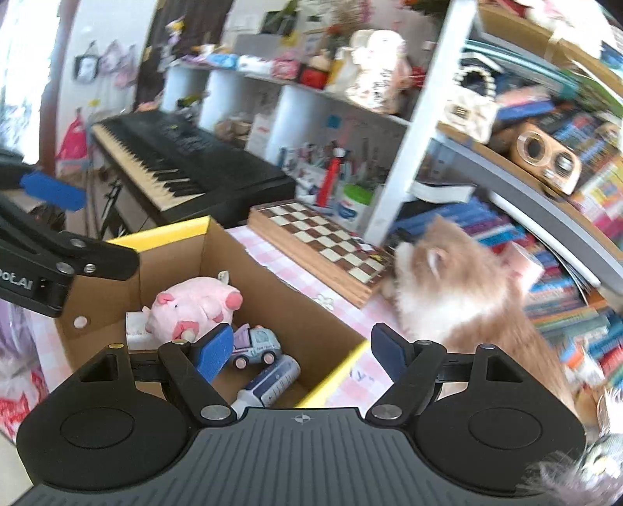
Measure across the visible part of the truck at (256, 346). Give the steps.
Real size ≈ 4.1 cm
Endpoints: (254, 364), (260, 325)
Size in the image = √((260 - 254)² + (364 - 325)²) = 39 px
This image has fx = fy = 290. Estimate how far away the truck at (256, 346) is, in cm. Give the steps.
Distance from the camera = focal length · real size / size in the image = 290 · 4.1 / 39 = 30.5 cm
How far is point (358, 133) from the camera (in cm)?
82.7
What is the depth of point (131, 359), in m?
0.07
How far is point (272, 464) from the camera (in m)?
0.04
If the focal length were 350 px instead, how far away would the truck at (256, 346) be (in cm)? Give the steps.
Distance from the camera = focal length · real size / size in the image = 350 · 4.1 / 39 = 36.8 cm
